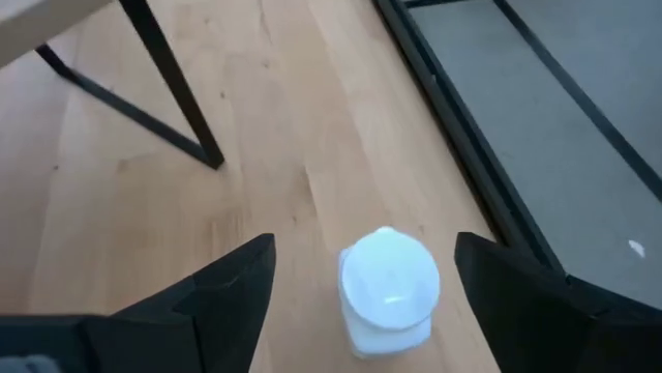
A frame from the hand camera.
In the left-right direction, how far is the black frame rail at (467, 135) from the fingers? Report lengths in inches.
Something like 3.5in right.
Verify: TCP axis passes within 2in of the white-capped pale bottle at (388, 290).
yes
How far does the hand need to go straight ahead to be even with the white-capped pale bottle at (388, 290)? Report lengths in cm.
Estimated 1.1cm.
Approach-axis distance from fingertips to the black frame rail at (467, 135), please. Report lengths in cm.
15.2cm or so.
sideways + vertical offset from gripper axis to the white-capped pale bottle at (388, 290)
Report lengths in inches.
The gripper should go 0.4in right and 1.0in down.
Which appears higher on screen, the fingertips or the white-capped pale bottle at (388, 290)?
The fingertips are higher in the image.
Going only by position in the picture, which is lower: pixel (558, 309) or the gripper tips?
In the picture, pixel (558, 309) appears lower than the gripper tips.
